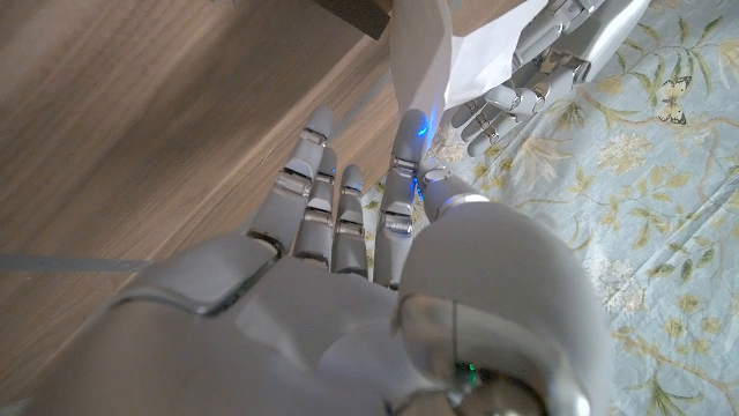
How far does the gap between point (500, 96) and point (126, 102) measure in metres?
0.29

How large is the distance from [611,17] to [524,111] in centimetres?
7.8

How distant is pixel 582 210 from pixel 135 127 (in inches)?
26.76

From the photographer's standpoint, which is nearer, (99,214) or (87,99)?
(87,99)

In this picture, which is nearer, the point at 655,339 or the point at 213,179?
the point at 213,179

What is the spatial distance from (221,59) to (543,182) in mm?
578

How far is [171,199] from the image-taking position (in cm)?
27.8

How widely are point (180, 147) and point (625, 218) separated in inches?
28.24

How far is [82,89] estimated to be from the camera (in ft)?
0.57

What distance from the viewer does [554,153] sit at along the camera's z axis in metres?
0.53

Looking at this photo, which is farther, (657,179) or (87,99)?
(657,179)

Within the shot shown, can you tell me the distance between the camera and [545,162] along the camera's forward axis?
1.760 feet

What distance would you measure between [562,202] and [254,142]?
56.6 cm

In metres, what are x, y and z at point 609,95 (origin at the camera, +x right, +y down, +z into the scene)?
(0.468, -0.224, 0.512)

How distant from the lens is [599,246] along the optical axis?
499 mm

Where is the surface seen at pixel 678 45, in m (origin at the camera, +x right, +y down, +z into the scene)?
(0.573, -0.298, 0.484)

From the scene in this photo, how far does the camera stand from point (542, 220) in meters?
0.53

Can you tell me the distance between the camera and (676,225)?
47.8 cm

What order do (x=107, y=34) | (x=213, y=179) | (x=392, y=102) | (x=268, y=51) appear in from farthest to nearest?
(x=392, y=102) → (x=213, y=179) → (x=268, y=51) → (x=107, y=34)

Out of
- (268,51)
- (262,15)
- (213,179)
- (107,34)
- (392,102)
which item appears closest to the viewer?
(107,34)

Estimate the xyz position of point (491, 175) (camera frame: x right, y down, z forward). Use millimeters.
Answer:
(263, -87, 576)

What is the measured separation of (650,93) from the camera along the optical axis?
493 mm

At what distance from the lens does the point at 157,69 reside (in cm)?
19.5
